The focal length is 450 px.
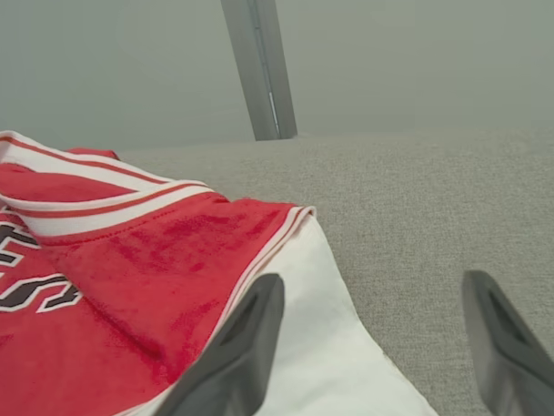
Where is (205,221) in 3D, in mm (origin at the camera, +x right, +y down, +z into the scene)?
(-35, 7, 232)

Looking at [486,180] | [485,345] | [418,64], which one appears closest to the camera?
[485,345]

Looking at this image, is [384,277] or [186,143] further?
[186,143]

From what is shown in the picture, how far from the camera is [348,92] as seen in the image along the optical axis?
71.4 cm

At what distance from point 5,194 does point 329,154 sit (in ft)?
0.755

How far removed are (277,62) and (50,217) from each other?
53.4cm

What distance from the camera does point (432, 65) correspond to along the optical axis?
664 millimetres

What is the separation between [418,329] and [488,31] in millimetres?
576

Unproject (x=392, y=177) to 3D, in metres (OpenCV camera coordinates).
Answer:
(0.086, -0.023, 0.327)

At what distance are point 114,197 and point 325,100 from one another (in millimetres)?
536

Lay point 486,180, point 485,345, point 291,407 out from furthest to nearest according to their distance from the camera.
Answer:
point 486,180
point 291,407
point 485,345

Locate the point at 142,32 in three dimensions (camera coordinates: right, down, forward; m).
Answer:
(-0.192, -0.255, 0.718)

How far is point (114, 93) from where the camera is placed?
777mm

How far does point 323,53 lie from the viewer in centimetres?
69.2

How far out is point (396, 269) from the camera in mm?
237

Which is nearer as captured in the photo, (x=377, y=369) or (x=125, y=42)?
(x=377, y=369)

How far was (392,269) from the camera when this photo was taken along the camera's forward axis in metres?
0.238

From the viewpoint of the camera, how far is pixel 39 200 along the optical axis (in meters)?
0.248

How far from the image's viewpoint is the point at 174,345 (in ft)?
0.654

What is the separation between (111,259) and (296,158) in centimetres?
19.9

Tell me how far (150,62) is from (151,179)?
0.532 meters

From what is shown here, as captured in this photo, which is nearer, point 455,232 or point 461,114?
point 455,232

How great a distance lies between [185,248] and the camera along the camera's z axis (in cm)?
23.0
